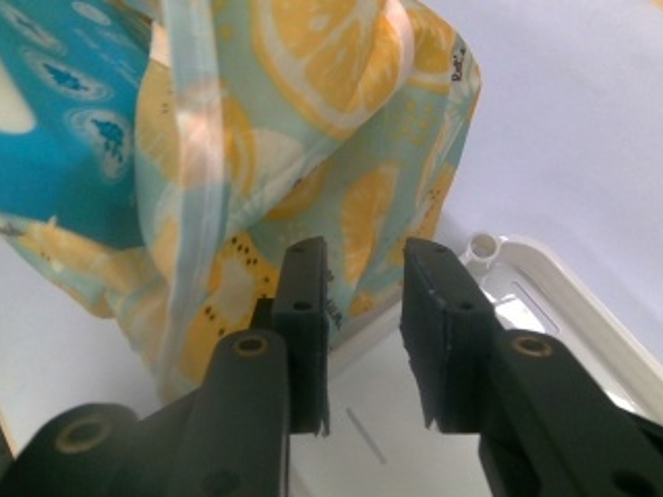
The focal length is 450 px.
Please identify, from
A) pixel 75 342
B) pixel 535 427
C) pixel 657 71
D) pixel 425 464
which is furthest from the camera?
pixel 75 342

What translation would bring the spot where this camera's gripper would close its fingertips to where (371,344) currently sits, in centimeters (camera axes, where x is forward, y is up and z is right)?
(15.2, -5.0, 1.6)

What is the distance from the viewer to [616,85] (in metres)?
0.269

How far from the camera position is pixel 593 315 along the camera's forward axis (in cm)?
22.1

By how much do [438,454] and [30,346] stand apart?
0.287 meters

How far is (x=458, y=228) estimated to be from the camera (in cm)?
27.2

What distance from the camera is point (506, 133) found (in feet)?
0.910

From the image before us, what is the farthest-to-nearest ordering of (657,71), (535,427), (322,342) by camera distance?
(657,71), (322,342), (535,427)

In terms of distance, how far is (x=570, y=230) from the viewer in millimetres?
257

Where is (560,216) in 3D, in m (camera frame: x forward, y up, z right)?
(0.260, 0.019, 0.132)

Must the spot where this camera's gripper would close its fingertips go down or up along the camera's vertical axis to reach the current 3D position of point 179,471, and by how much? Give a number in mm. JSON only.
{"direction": "down", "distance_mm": 18}

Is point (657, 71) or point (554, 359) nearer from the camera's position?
point (554, 359)

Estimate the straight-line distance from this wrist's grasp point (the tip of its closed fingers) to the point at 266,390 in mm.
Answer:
56

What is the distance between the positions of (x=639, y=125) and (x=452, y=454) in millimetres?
216

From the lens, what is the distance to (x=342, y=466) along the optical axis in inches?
9.96

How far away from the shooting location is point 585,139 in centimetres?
26.6

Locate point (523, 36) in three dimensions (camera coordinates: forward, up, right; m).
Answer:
(0.289, 0.136, 0.123)

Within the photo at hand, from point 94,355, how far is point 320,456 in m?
0.170

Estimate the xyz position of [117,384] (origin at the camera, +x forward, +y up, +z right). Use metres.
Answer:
(0.297, -0.090, -0.142)

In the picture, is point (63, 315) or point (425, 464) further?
point (63, 315)

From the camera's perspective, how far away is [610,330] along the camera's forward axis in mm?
215

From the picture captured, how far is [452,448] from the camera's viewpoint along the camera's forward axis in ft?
0.798

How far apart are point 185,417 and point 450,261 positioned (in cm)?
5.8

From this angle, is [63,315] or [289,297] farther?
[63,315]

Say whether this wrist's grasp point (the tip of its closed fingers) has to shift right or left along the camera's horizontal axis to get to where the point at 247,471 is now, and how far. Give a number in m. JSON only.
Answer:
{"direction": "left", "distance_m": 0.017}

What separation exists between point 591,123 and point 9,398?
426 millimetres
